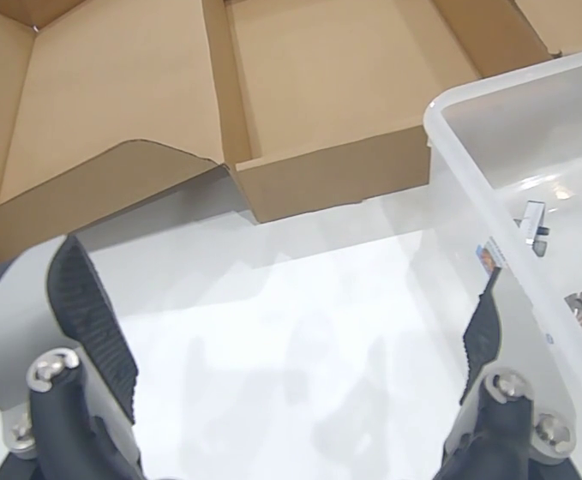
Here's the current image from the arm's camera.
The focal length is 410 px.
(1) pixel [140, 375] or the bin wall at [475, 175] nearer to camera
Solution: Weighing pixel [140, 375] against the bin wall at [475, 175] for camera distance, the nearer is the bin wall at [475, 175].
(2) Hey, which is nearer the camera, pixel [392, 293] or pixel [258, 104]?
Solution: Between pixel [392, 293] and pixel [258, 104], the one closer to the camera is pixel [392, 293].
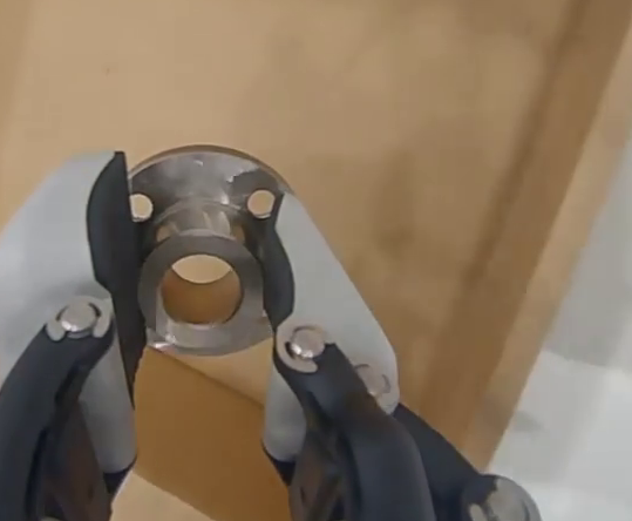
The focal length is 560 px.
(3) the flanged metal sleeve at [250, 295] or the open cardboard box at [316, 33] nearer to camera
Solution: Weighing the flanged metal sleeve at [250, 295] against the open cardboard box at [316, 33] for camera distance, the nearer is the flanged metal sleeve.
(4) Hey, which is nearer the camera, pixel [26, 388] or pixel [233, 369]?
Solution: Between pixel [26, 388] and pixel [233, 369], the one closer to the camera is pixel [26, 388].
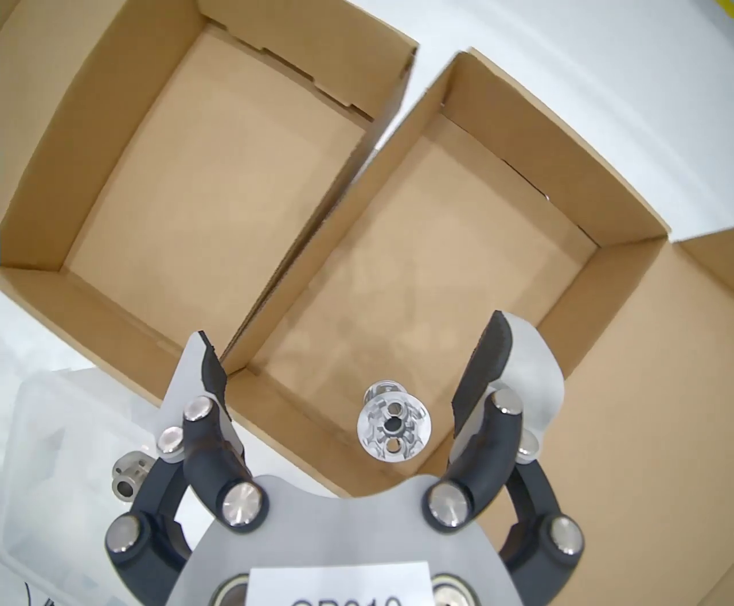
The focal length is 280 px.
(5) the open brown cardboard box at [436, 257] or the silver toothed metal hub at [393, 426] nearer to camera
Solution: Weighing the open brown cardboard box at [436, 257] against the silver toothed metal hub at [393, 426] for camera distance, the nearer is the silver toothed metal hub.
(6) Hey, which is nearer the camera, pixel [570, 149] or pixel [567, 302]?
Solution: Between pixel [570, 149] and pixel [567, 302], the one closer to the camera is pixel [570, 149].
